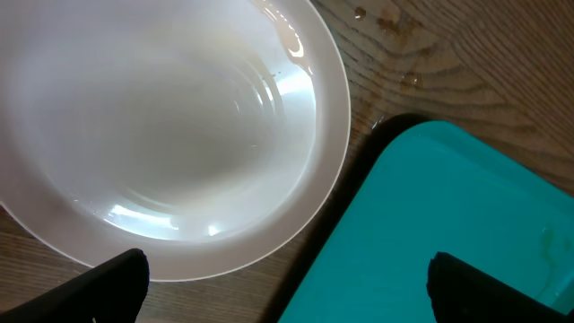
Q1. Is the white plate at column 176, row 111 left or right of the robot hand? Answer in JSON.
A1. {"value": "left"}

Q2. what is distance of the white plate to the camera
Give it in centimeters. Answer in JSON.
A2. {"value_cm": 17.5}

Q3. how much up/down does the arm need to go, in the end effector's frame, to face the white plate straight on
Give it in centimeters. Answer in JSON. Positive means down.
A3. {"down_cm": -2.3}

